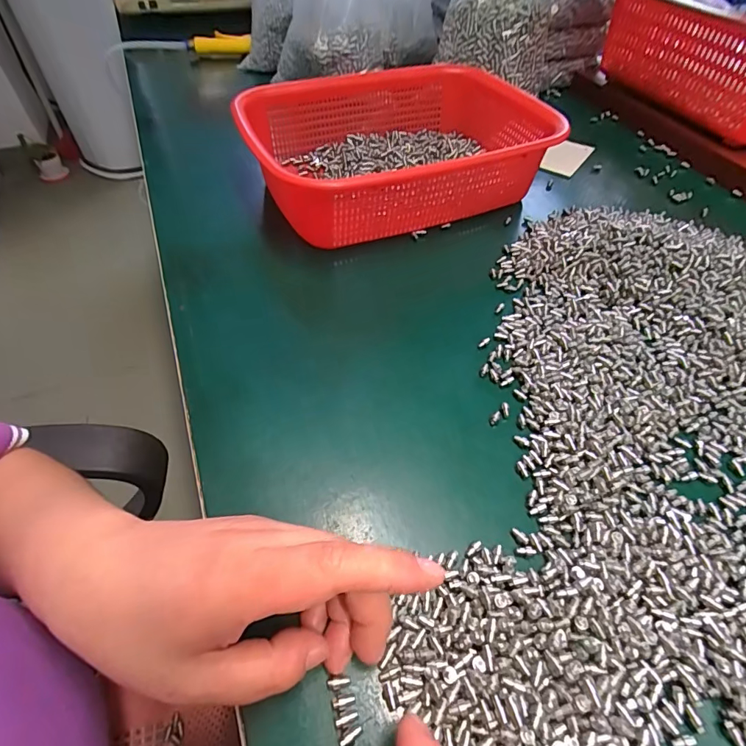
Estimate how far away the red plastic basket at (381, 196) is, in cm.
43.2
